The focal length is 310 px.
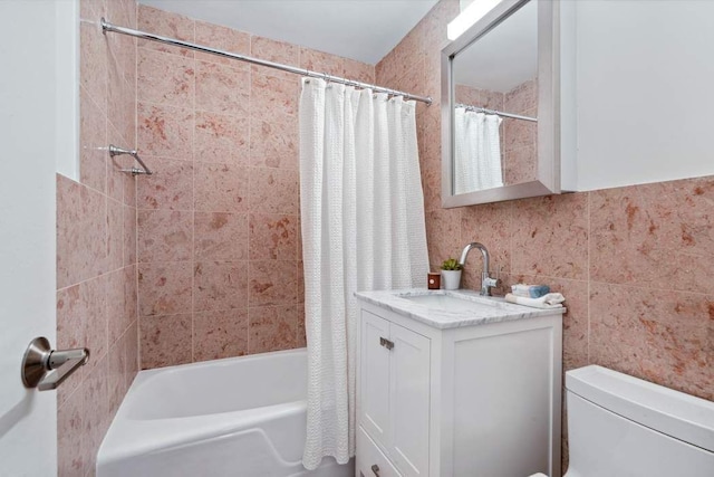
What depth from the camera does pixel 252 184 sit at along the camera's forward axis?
212 centimetres

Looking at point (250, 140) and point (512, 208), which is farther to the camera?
point (250, 140)

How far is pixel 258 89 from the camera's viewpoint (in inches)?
83.5

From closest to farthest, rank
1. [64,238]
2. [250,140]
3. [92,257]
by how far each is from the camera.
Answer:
[64,238] < [92,257] < [250,140]

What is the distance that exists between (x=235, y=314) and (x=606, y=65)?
2.19m

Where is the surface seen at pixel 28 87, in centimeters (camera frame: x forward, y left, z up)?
(43, 45, 20)

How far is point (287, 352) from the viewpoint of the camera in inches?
86.0

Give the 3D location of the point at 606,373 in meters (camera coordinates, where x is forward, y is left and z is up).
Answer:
(0.96, -0.76, -0.41)

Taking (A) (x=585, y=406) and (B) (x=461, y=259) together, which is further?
(B) (x=461, y=259)

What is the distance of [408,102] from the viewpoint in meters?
1.79

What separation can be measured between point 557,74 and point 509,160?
0.33 m

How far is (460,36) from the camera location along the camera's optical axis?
150 centimetres

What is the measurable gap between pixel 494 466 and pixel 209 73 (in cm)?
246

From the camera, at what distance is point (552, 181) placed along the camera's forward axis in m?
1.08

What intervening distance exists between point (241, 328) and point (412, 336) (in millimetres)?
1430

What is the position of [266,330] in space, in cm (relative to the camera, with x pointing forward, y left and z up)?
(215, 62, -62)

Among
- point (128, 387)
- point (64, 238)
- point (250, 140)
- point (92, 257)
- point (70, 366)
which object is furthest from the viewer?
point (250, 140)

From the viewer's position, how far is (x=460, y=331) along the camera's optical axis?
0.95 meters

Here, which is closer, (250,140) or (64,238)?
(64,238)

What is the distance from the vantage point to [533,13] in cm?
118

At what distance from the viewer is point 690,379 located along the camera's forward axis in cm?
83

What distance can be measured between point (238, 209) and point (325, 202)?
0.80 meters

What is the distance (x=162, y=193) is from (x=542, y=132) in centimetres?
200
